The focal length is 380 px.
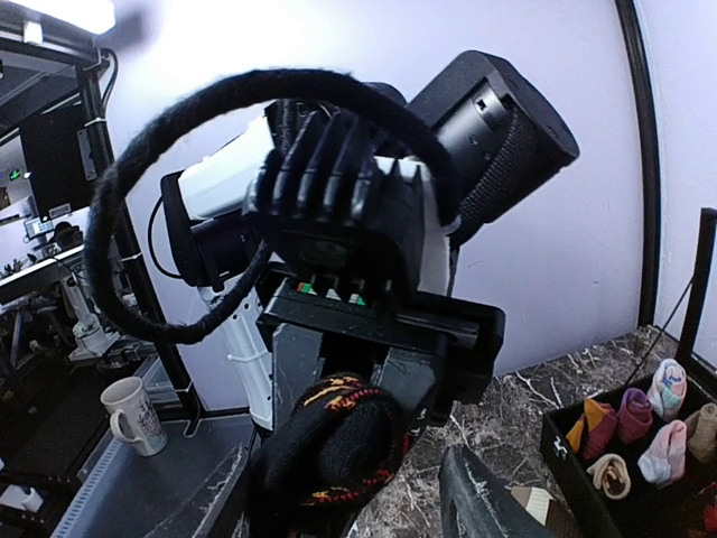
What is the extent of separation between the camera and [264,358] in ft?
1.41

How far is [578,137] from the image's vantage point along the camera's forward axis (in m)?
0.60

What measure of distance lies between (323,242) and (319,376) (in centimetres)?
6.0

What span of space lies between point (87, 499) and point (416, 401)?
0.73m

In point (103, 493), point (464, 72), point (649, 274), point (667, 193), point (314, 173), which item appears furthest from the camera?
point (649, 274)

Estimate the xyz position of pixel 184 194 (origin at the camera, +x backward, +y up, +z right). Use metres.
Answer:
(-0.353, 0.075, -0.163)

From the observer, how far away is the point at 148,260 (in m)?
0.64

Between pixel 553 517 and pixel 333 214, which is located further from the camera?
pixel 553 517

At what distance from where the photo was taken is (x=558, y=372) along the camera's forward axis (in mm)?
622

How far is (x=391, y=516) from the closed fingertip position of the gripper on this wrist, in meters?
0.44

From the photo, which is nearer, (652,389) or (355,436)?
(355,436)

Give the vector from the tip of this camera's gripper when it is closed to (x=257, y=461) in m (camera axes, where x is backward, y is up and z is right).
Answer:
(0.008, 0.004, -0.023)

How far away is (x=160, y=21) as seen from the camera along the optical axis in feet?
1.65

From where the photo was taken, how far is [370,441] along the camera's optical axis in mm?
91

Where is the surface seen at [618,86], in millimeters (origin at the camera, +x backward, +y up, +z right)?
(-567, 360, 534)

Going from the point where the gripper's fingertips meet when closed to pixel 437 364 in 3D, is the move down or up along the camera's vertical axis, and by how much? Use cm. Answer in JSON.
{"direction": "up", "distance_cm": 1.9}

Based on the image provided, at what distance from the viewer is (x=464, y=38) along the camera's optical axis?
542mm

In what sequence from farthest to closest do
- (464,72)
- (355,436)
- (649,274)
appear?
(649,274)
(464,72)
(355,436)

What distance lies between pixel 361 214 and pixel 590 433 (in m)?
0.51

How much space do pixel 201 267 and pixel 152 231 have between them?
0.974 feet

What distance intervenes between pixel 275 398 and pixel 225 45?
600 mm

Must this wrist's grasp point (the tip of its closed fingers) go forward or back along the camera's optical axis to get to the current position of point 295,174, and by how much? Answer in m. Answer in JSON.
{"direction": "back", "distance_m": 0.022}

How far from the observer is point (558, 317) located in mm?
700

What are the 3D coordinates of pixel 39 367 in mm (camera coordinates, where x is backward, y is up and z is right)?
(-2374, -797, -2527)

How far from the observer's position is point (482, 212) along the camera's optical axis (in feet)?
0.57

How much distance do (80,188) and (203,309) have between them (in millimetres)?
401

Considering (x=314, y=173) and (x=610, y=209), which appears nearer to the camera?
(x=314, y=173)
